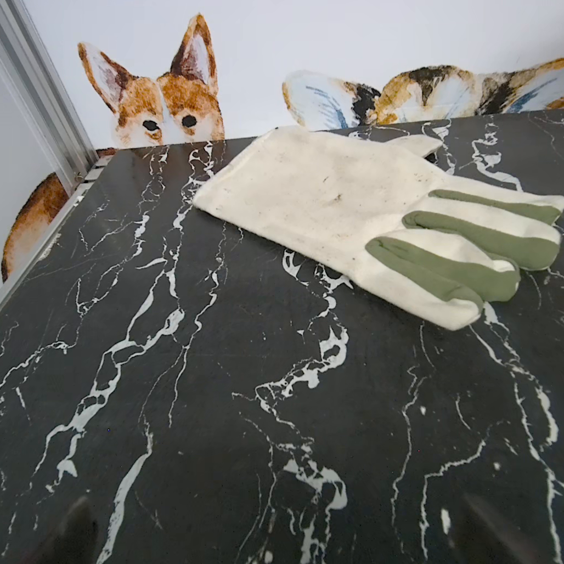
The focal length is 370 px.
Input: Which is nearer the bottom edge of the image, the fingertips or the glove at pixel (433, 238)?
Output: the fingertips
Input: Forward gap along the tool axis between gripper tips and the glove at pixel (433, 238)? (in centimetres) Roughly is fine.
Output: 17
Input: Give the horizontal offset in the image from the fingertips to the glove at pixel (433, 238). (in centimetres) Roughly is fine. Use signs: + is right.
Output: +10
